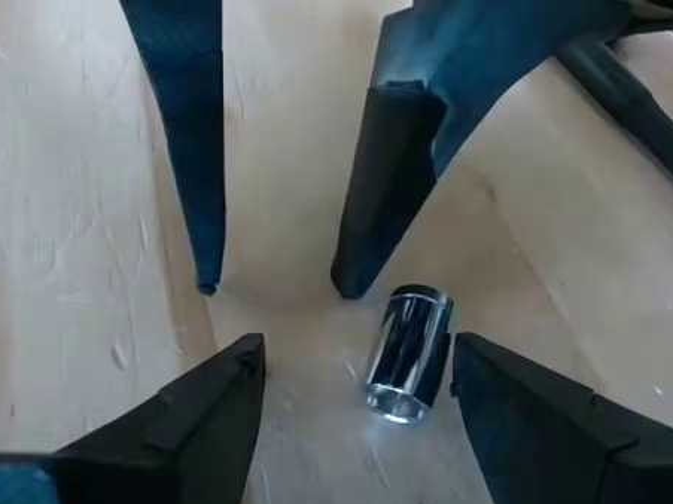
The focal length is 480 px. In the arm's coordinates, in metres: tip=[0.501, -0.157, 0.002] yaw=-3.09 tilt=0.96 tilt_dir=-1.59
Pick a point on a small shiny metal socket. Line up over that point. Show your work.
Small shiny metal socket: pixel (408, 354)
Where the gripper would land: (366, 355)
Offset right in the image ~ 0.009 m
Offset up in the image ~ -0.002 m
Image right, in the arm's axes = (cos(yaw), sin(yaw)) = (cos(-3.09), sin(-3.09)) = (-0.999, -0.052)
Image up, in the arm's axes = (-sin(yaw), cos(yaw)) = (0.052, -0.999)
Move = offset right * image right + offset up * image up = 0.009 * (-0.999, -0.052) + (-0.002) * (0.052, -0.999) = (-0.009, 0.002) m
New position = tip + move = (0.501, -0.157) + (-0.009, 0.002) = (0.492, -0.155) m
Length of the move = sqrt((-0.009)**2 + 0.002**2) = 0.009 m
Lined up already (within 0.02 m)? 0.009 < 0.02, so yes
